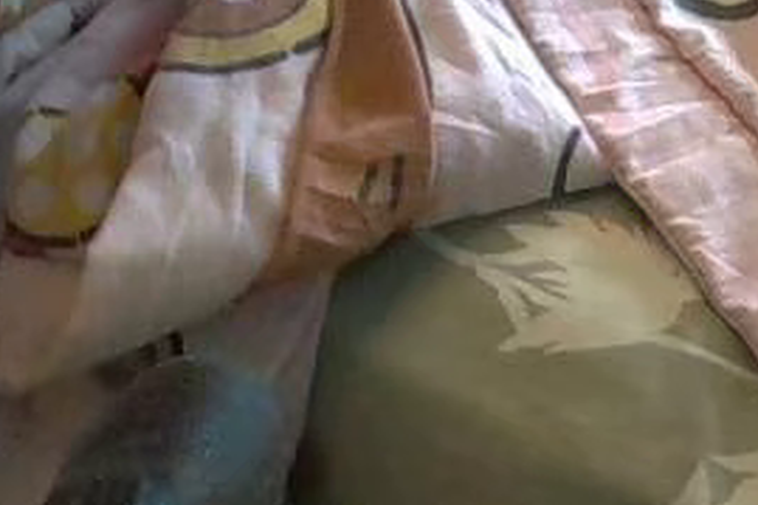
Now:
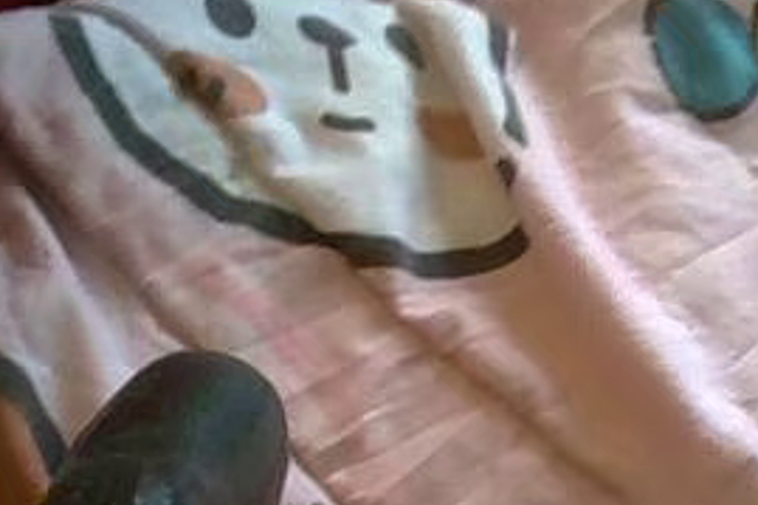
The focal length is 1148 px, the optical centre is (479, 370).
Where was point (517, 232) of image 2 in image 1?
out of view
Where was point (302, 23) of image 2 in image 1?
out of view
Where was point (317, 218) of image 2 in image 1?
out of view
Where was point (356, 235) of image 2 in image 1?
out of view
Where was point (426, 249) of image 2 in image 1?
out of view
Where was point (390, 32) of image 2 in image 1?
out of view
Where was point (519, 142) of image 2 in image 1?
out of view
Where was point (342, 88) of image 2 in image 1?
out of view
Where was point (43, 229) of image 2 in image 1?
out of view
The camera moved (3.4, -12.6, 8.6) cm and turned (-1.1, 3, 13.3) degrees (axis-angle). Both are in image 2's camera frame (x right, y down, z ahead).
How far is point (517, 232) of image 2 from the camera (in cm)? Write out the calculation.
Same point in image 1: out of view, so can't triangulate
Depth by eye: about 33.8 cm
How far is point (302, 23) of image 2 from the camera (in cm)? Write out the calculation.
Same point in image 1: out of view, so can't triangulate
Depth by eye: about 36.6 cm
